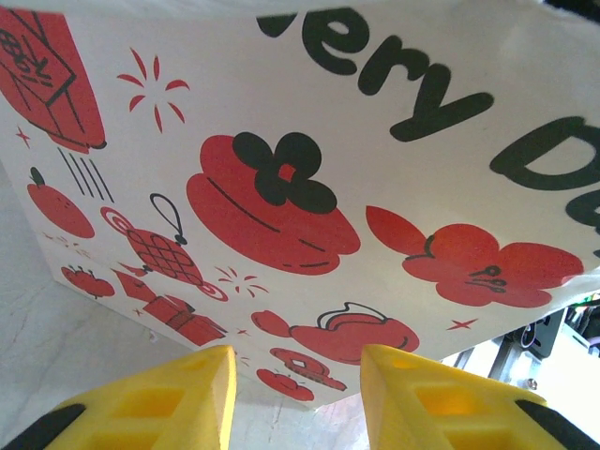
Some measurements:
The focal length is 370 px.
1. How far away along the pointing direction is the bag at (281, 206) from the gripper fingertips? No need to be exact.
4 centimetres.
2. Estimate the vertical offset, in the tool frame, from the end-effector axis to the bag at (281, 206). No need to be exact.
3 centimetres up.
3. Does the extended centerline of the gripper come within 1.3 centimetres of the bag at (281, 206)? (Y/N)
N.
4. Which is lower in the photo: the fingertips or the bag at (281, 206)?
The fingertips.
